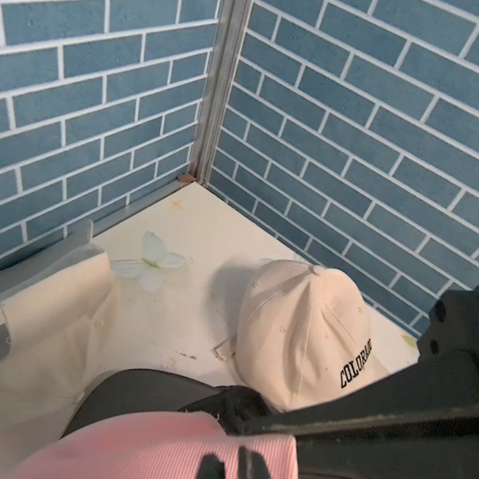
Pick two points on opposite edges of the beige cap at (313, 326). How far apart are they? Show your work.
Real span ≈ 17.4 cm
Edges: (236, 349), (367, 311)
Span in pixels = √((367 − 236)² + (349 − 311)²) = 136 px
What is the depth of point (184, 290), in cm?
55.8
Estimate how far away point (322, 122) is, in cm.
61.8
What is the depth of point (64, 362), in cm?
38.4
